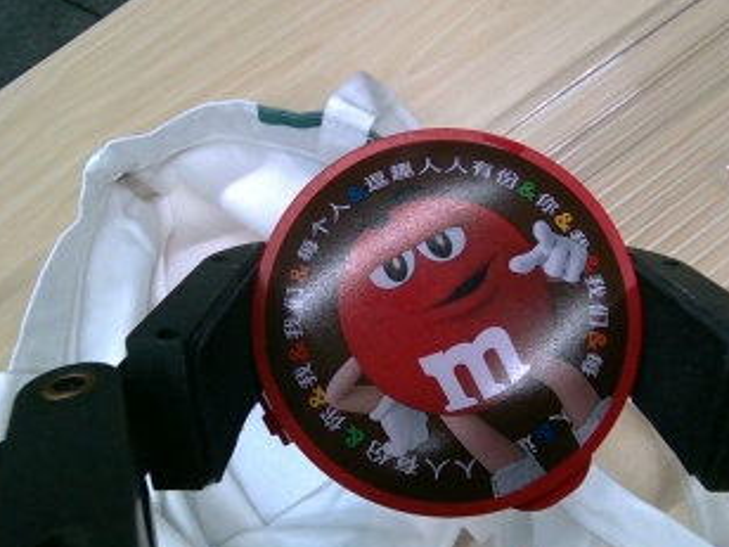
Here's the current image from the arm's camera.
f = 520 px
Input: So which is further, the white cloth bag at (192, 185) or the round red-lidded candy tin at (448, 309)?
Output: The white cloth bag is more distant.
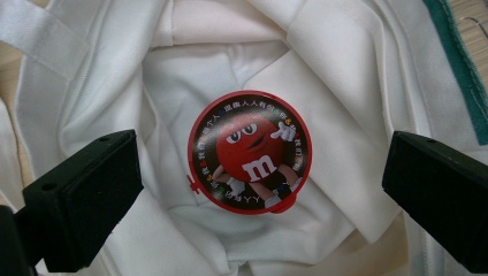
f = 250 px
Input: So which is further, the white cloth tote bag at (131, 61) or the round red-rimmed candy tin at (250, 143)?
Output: The white cloth tote bag is more distant.
